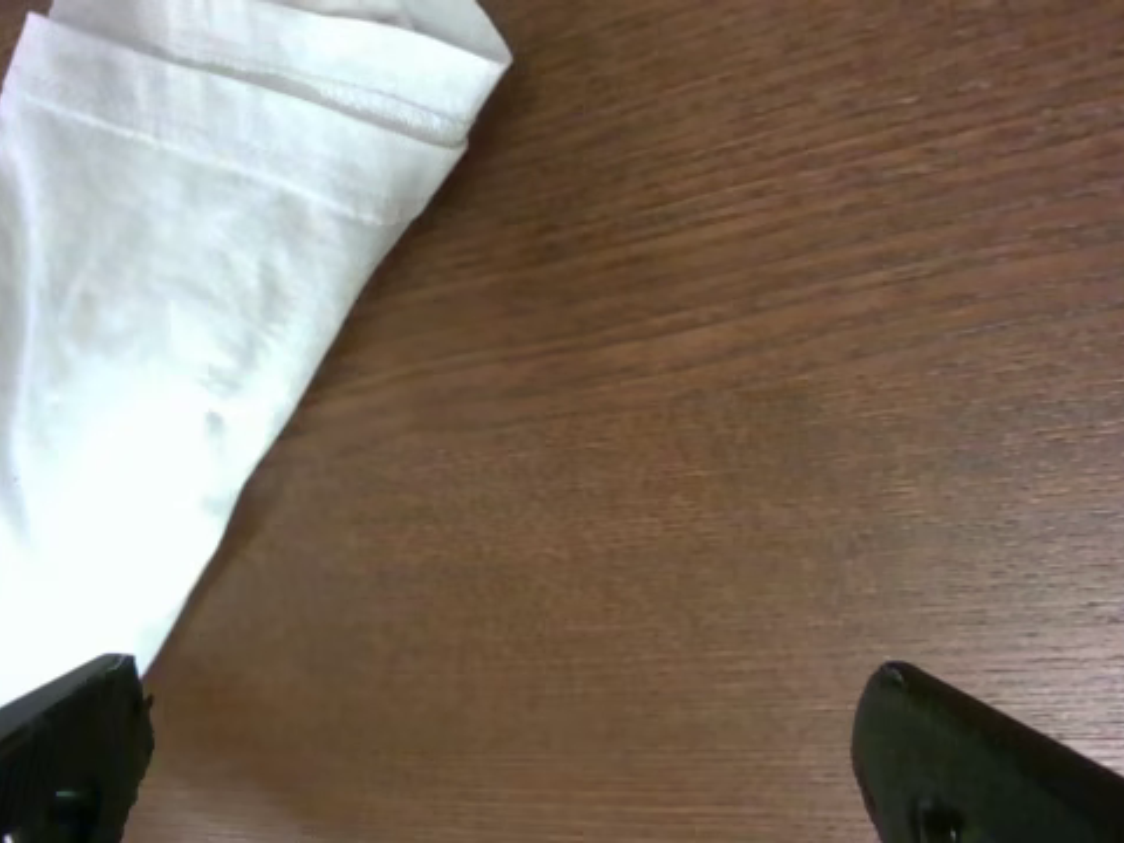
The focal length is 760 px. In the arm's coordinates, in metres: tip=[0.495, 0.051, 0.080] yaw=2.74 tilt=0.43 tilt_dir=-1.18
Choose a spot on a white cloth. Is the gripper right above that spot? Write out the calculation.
White cloth: at (223, 141)
Going straight down, the gripper lands at: (620, 523)
Offset right in the image ≈ -0.090 m
Offset up in the image ≈ 0.088 m
Image right, in the arm's axes = (cos(yaw), sin(yaw)) = (cos(2.74), sin(2.74)) = (-0.920, 0.391)
Image up, in the arm's axes = (-sin(yaw), cos(yaw)) = (-0.391, -0.920)
Move = offset right × image right + offset up × image up = -0.090 × (-0.920, 0.391) + 0.088 × (-0.391, -0.920) = (0.048, -0.116) m
Target = tip + move = (0.495, 0.051) + (0.048, -0.116) = (0.543, -0.065) m
Length of the move = √(0.048² + (-0.116)²) = 0.126 m
Lined up (within 0.02 m)? 0.126 ≥ 0.02, so no
